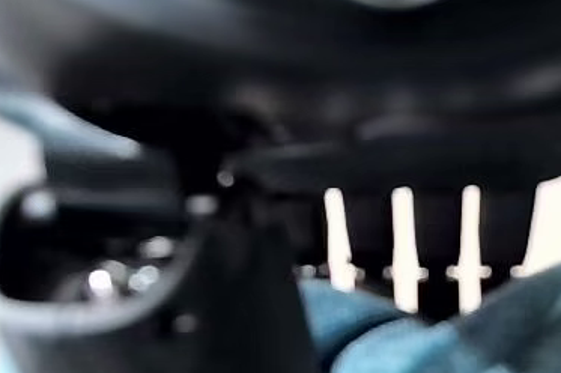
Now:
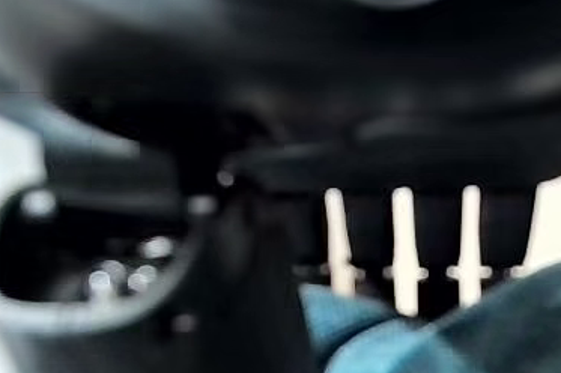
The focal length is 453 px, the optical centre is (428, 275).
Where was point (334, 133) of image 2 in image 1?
on the gripper
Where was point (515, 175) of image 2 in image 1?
on the gripper
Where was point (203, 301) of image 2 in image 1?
on the gripper
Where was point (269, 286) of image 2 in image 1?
on the gripper
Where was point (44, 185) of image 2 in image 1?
on the gripper
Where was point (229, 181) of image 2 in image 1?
on the gripper
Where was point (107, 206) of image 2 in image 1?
on the gripper
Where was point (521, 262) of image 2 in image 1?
on the gripper
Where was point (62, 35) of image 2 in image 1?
on the gripper
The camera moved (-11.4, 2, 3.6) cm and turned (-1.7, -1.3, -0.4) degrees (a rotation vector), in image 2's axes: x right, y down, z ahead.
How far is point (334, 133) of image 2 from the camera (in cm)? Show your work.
In image 1: it moves with the camera, so can't triangulate
Depth by eye ≈ 6.3 cm
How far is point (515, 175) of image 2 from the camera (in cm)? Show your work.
In image 1: it moves with the camera, so can't triangulate
Depth by eye ≈ 8.0 cm
